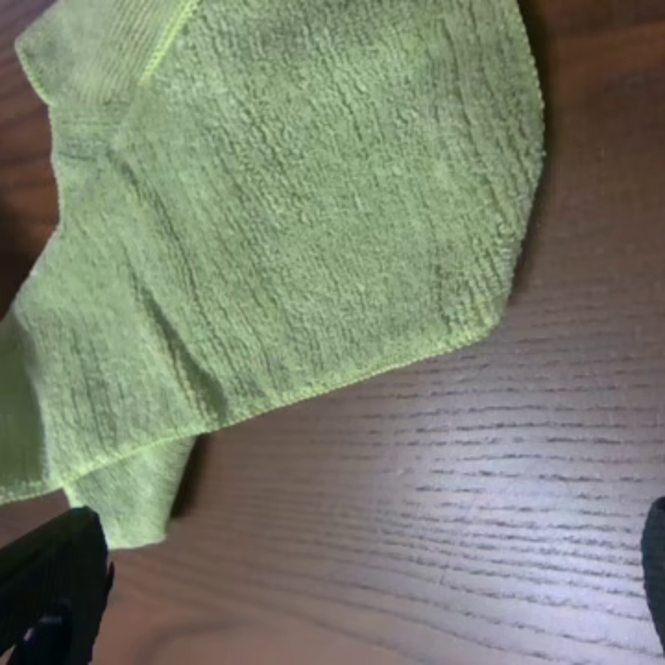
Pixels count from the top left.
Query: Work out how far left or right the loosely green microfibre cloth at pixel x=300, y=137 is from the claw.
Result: left 20 millimeters
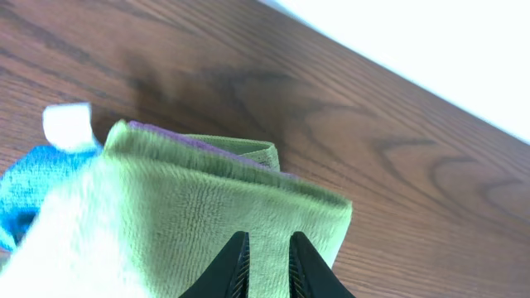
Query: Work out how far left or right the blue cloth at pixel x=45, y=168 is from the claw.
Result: left 113 millimeters
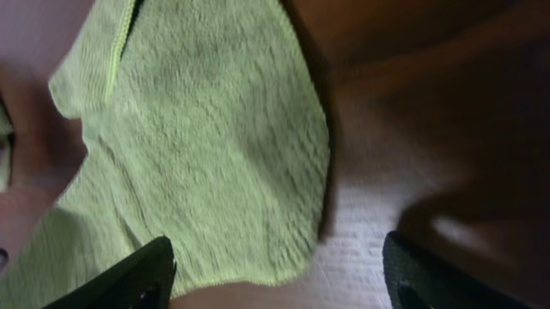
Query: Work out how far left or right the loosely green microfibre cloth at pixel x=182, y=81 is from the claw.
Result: left 41 millimeters
